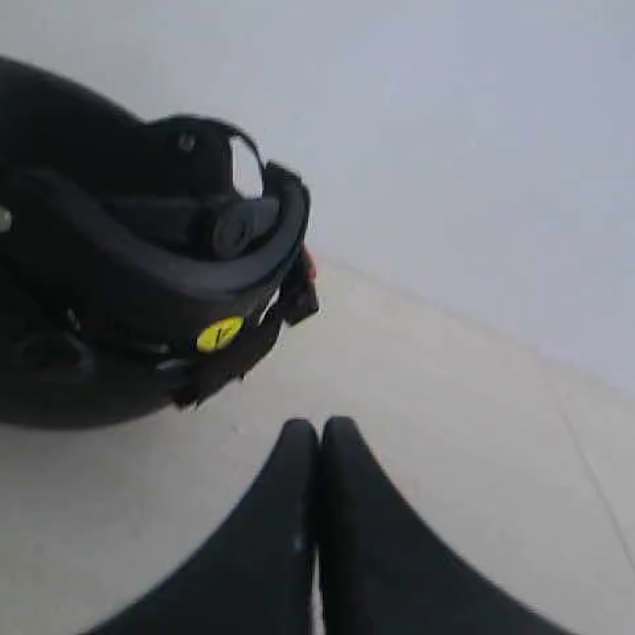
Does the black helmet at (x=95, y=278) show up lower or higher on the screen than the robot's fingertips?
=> higher
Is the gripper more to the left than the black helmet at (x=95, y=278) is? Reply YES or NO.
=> NO
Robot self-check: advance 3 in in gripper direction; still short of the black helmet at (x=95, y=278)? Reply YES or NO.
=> YES
